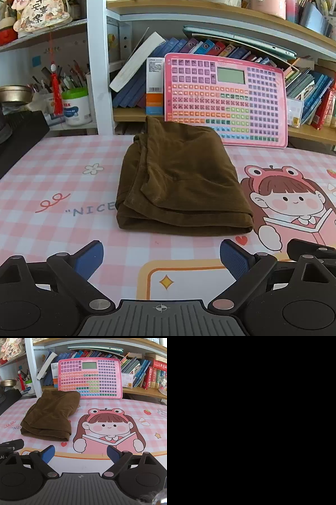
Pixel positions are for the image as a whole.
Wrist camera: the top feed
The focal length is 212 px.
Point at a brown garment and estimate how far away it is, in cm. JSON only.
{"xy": [181, 180], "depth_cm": 27.3}
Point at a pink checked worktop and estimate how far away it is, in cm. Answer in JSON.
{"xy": [21, 178], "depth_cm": 35.5}
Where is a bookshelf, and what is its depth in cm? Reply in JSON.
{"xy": [330, 136], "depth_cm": 48.9}
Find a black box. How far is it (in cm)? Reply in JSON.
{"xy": [6, 150], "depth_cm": 37.1}
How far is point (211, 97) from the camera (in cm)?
42.9
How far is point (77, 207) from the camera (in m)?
0.295
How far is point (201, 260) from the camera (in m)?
0.230
